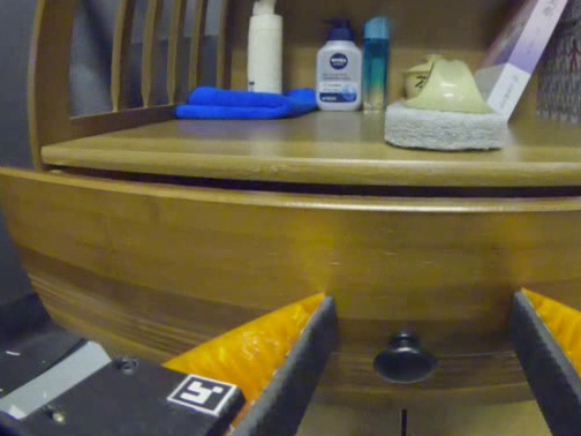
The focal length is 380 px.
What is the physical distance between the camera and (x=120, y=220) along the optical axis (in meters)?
0.176

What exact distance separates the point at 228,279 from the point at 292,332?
0.161ft

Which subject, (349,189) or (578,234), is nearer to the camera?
(578,234)

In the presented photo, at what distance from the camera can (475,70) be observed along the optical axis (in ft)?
1.441

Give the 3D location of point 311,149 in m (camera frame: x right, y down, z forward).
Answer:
(0.011, -0.043, 0.206)

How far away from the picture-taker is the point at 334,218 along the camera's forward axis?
142 millimetres

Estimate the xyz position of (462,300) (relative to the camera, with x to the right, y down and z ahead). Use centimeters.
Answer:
(6.8, 4.1, 14.2)

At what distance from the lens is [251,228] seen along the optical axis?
0.504 feet

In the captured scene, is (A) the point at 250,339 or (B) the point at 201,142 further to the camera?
(B) the point at 201,142

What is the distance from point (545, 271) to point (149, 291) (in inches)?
7.43

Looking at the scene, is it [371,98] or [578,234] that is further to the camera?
[371,98]

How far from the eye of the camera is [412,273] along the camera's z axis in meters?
0.142

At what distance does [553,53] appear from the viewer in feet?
1.152

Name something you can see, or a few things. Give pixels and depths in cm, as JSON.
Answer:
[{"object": "drawer", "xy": [407, 257], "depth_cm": 14.0}]

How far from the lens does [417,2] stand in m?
0.424

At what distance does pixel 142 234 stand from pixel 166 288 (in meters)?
0.033

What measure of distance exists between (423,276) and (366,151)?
8.6cm

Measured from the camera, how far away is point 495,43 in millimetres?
388
